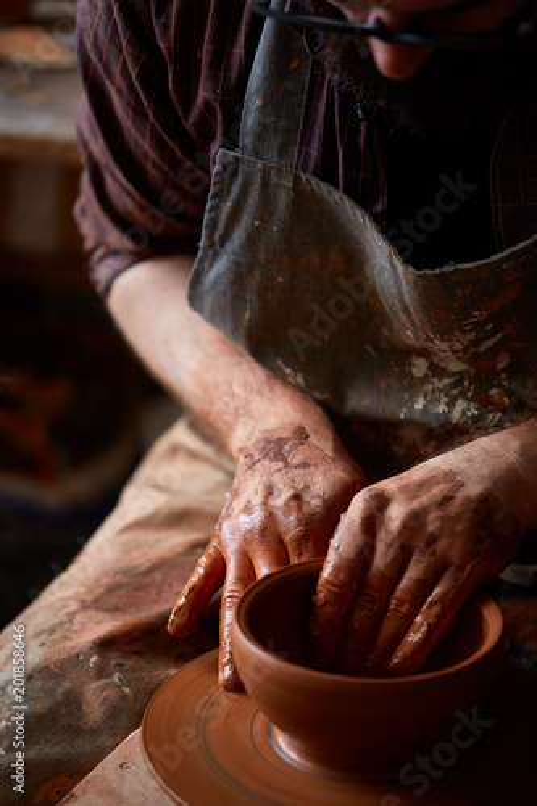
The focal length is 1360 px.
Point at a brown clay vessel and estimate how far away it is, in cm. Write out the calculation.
Pixel: (358, 703)
Opposite edges: (236, 661), (478, 703)
Apparent size = sqrt((478 - 236)^2 + (703 - 661)^2) = 246 px
Physical size: about 15.5 cm
Distance from the camera = focal length * physical size / apparent size = 1360 * 15.5 / 246 = 85.7 cm
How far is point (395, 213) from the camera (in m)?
1.025
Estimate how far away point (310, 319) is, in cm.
113.7
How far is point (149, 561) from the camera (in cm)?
115.9
